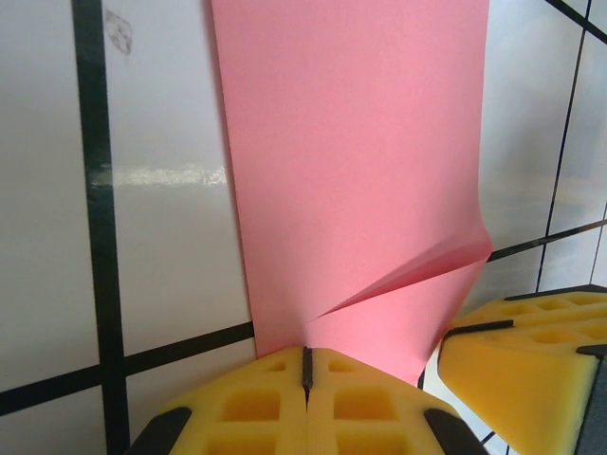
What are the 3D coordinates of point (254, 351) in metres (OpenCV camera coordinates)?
(-0.011, 0.028, 0.085)

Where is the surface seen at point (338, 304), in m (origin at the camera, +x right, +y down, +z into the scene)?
(0.010, 0.020, 0.099)

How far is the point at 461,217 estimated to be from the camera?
0.13m

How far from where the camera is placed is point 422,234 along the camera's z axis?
11.8 cm

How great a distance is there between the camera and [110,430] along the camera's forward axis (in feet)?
0.22

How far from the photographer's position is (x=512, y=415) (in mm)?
102

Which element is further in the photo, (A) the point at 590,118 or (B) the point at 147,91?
(A) the point at 590,118

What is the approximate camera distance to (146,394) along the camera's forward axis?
0.232 feet

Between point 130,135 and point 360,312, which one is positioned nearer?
point 130,135

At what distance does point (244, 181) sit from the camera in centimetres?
7.5

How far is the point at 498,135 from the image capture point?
5.38 inches

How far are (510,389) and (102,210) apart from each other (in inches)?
4.34

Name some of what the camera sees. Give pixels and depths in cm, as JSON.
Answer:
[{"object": "paper", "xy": [351, 171], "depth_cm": 9.3}]

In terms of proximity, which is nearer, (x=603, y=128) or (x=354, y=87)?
(x=354, y=87)

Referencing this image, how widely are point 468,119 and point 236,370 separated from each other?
4.10 inches

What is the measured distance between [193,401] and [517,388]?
0.284 ft

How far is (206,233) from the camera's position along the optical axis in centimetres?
7.2
